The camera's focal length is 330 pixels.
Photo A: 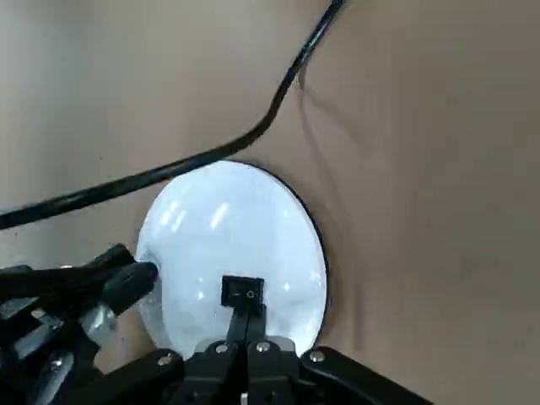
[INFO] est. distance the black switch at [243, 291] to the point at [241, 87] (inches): 5.0
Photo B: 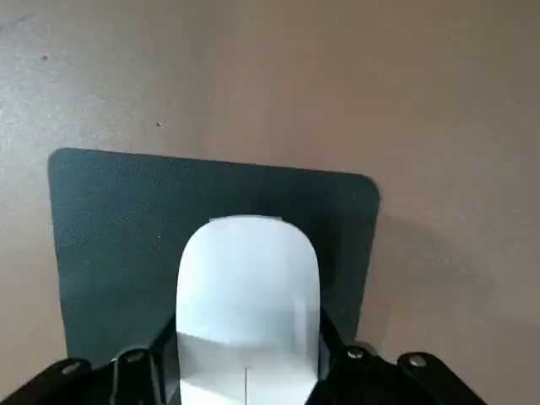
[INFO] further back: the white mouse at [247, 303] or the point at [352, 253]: point at [352, 253]
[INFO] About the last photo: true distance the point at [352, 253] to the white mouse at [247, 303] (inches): 2.3
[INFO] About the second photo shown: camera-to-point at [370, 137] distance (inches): 5.7
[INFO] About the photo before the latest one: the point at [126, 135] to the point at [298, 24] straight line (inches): 6.0
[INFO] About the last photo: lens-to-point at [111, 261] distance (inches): 6.8
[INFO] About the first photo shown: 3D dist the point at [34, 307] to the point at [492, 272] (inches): 8.3
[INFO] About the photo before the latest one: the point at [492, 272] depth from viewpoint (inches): 5.8
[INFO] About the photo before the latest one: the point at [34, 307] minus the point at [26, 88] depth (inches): -6.6
